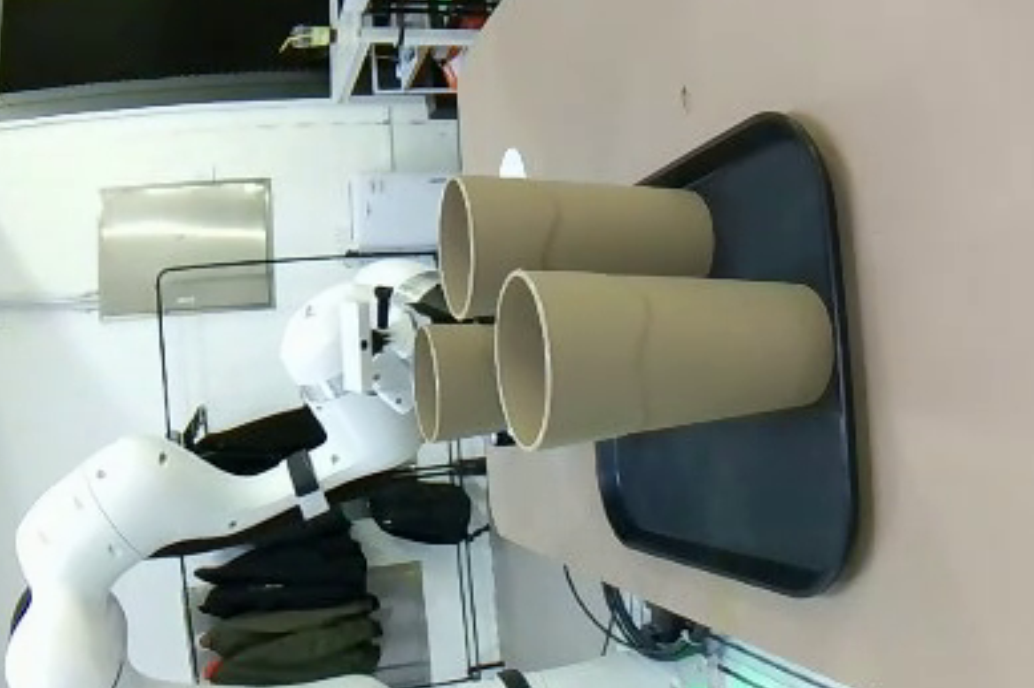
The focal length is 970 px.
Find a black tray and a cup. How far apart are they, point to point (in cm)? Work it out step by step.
Black tray: pixel (750, 498), depth ≈ 57.6 cm
Cup: pixel (503, 224), depth ≈ 54.2 cm
Difference across the image ≈ 21.6 cm
Depth difference = 57.6 - 54.2 = 3.4 cm
Total distance = sqrt(difference across the image^2 + depth difference^2) = sqrt(21.6^2 + 3.4^2) = 21.9 cm
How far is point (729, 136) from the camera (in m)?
0.524
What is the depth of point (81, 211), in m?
3.731
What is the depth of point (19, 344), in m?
3.673
